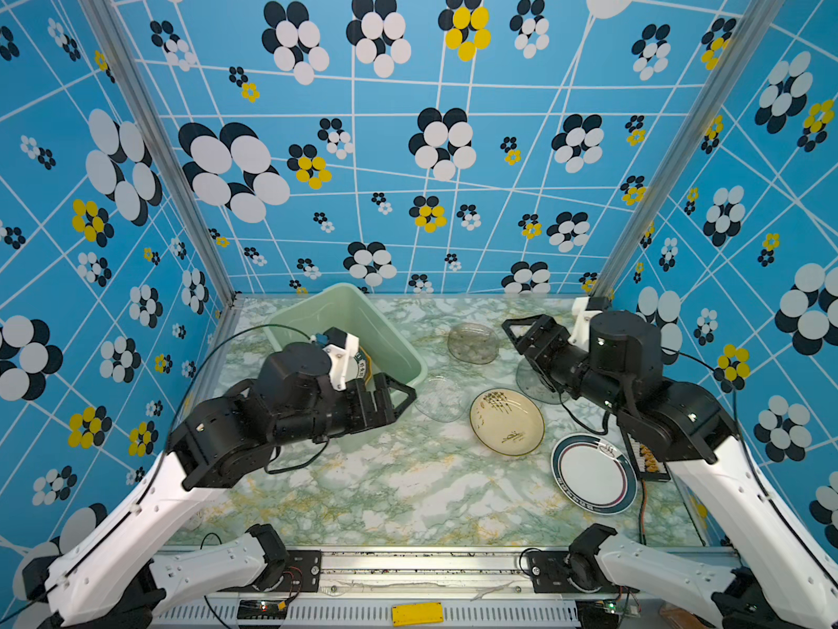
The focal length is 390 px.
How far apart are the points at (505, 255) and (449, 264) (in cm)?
16.8
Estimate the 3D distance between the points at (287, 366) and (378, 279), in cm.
85.7
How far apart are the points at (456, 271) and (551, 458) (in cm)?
60.1
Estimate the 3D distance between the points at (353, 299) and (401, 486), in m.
0.459
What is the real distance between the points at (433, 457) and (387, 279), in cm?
57.7
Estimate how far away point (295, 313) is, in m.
0.948
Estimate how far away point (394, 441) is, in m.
0.927
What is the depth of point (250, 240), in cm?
110.8
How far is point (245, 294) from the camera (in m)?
1.265
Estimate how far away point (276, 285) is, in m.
1.252
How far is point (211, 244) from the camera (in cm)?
110.5
